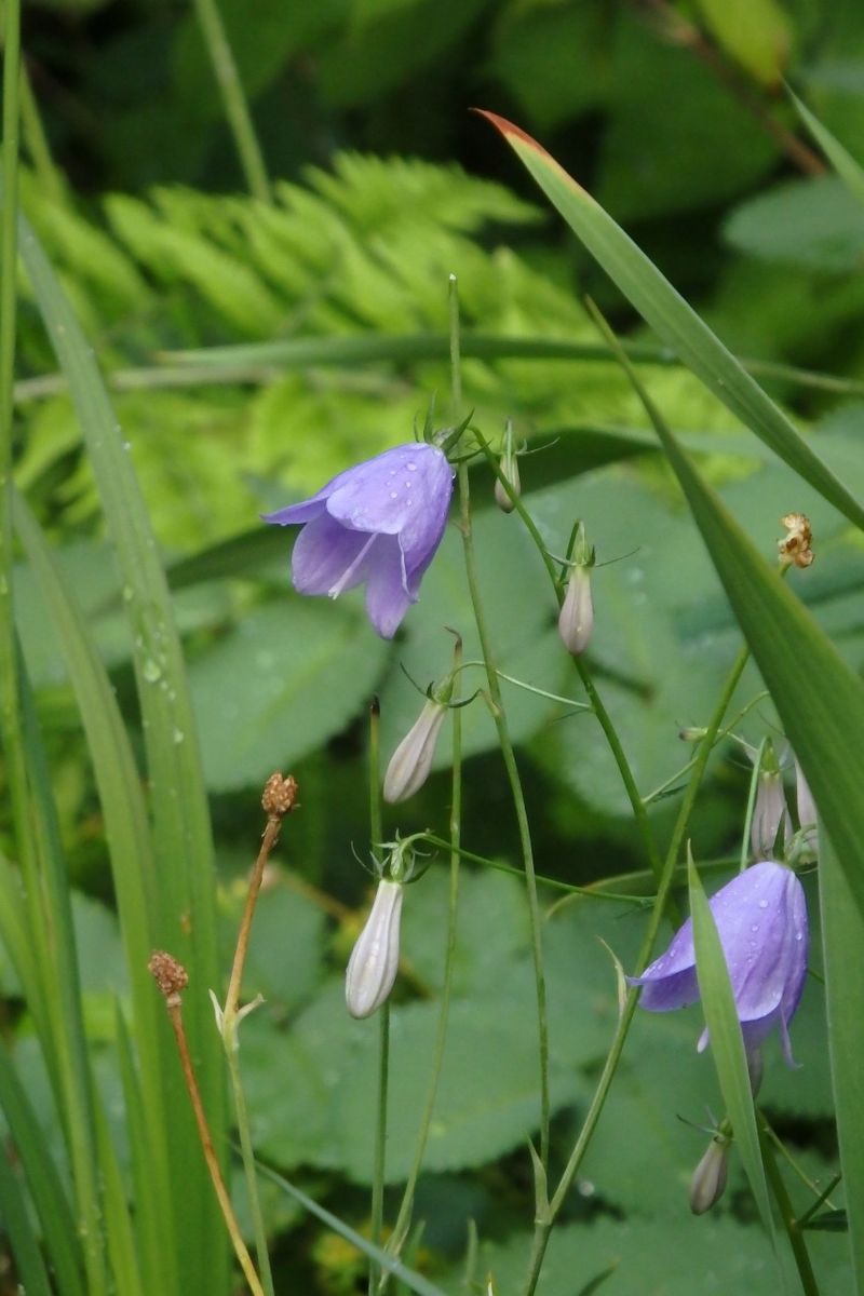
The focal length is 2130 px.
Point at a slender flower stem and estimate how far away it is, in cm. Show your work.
Pixel: (508, 760)
Edge pixels: (449, 294), (547, 1162)
Size in the image = sqrt((547 - 449)^2 + (1162 - 294)^2) = 874 px
Real size: about 9.9 cm
Distance = focal length * real size / size in the image = 2130 * 9.9 / 874 = 24.1 cm
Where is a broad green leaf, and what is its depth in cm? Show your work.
Pixel: (727, 1044)
Edge pixels: (692, 866), (773, 1246)
Size in the image = sqrt((773 - 692)^2 + (1246 - 866)^2) = 389 px
Real size: about 4.0 cm
Distance = focal length * real size / size in the image = 2130 * 4.0 / 389 = 21.9 cm
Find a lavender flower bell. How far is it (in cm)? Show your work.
Pixel: (748, 955)
Edge pixels: (700, 1051), (796, 877)
Size in the image = sqrt((796 - 700)^2 + (1051 - 877)^2) = 199 px
Real size: about 2.2 cm
Distance = focal length * real size / size in the image = 2130 * 2.2 / 199 = 23.5 cm
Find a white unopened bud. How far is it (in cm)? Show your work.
Pixel: (375, 953)
Edge pixels: (359, 1016), (393, 881)
Size in the image = sqrt((393 - 359)^2 + (1016 - 881)^2) = 139 px
Real size: about 1.6 cm
Distance = focal length * real size / size in the image = 2130 * 1.6 / 139 = 24.5 cm
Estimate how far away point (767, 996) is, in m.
0.24
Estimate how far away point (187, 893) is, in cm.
27.9
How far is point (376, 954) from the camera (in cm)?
24.0
